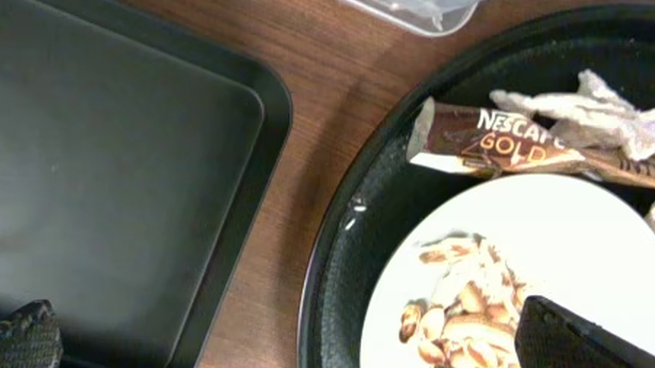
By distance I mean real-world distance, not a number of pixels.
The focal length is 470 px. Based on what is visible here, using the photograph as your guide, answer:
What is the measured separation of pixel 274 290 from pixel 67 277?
0.11m

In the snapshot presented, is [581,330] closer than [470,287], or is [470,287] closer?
[581,330]

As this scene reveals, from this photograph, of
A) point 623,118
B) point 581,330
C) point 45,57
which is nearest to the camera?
point 581,330

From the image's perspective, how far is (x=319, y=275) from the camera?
252mm

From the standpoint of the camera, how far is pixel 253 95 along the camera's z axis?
24.5 cm

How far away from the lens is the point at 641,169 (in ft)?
0.83

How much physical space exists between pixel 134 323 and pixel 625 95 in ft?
1.01

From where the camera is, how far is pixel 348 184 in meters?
0.25

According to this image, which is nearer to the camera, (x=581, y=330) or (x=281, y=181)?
(x=581, y=330)

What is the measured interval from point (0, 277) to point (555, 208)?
0.30 m

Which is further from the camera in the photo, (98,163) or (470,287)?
(470,287)

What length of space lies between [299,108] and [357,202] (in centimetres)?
6.0

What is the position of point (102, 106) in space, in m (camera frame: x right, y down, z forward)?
(-0.115, -0.039, 0.231)

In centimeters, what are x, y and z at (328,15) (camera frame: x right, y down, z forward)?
(0.0, -9.1, 25.2)

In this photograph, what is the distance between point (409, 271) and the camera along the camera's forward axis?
0.882 feet

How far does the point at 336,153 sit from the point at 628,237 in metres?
0.17

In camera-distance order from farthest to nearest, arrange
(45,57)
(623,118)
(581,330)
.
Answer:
(623,118)
(45,57)
(581,330)

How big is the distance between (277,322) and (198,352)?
47 millimetres

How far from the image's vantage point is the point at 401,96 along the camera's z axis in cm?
26.5

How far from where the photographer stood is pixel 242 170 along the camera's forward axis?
0.25 m

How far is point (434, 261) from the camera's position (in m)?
0.27

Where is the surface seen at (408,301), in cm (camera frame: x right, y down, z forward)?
(4.4, 6.5, 27.1)

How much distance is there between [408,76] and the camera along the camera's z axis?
265mm
